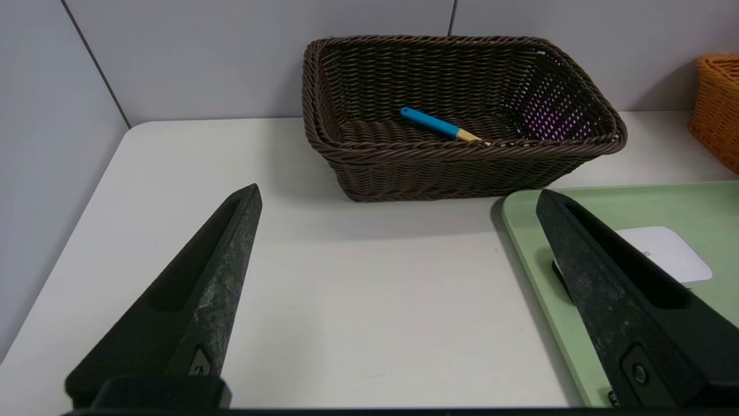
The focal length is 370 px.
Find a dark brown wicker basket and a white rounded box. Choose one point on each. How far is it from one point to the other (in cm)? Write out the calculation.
Dark brown wicker basket: at (462, 167), depth ~ 34.5 cm
White rounded box: at (670, 251), depth ~ 33.0 cm
Gap across the image ~ 19.8 cm
Depth gap = 34.5 - 33.0 = 1.5 cm
Straight-line distance = sqrt(gap across the image**2 + depth gap**2) = sqrt(19.8**2 + 1.5**2) = 19.9 cm
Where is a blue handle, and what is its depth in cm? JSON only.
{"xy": [441, 125], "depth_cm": 44.8}
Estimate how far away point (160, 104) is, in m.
0.465
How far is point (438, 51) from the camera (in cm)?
43.2
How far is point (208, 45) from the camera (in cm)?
41.9
